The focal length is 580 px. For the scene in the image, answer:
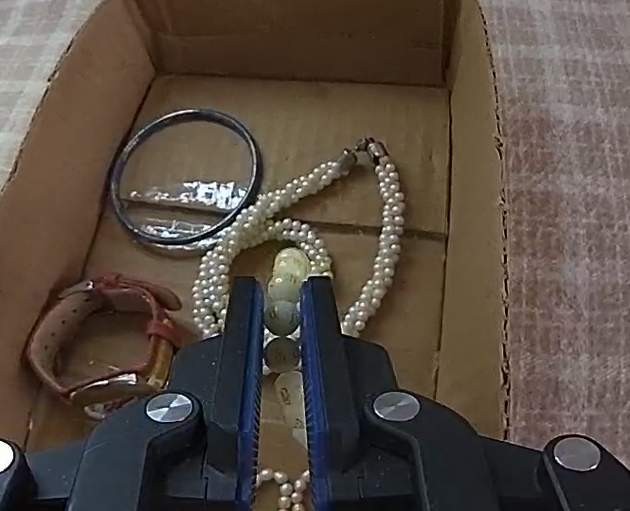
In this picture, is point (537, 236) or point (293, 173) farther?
point (293, 173)

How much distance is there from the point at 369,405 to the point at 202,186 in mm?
187

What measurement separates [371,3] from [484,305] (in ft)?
0.457

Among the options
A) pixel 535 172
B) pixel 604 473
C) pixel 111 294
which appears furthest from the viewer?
pixel 535 172

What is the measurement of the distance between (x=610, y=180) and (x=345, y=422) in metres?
0.206

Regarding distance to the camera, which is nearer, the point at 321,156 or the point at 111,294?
the point at 111,294

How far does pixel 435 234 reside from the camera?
0.772ft

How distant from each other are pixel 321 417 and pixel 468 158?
156 millimetres

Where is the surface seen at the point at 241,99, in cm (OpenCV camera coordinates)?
(-3.6, -7.5, 27.3)

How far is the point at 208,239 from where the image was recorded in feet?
0.798

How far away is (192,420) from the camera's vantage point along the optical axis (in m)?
0.080

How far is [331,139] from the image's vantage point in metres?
0.259

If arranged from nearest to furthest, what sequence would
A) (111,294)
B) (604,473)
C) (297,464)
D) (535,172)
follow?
1. (604,473)
2. (297,464)
3. (111,294)
4. (535,172)

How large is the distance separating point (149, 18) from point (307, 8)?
0.080 meters

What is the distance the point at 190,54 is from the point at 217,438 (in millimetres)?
239

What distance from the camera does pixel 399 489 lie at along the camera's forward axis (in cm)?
7.4

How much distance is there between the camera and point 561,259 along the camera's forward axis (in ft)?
0.741

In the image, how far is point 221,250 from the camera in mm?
227

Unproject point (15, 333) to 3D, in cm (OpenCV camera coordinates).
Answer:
(-11.4, 3.5, 20.5)

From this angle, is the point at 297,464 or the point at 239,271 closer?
the point at 297,464

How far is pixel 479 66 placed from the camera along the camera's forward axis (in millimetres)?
204

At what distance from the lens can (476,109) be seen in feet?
0.680

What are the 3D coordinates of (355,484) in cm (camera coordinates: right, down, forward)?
(0.6, 3.1, 7.5)
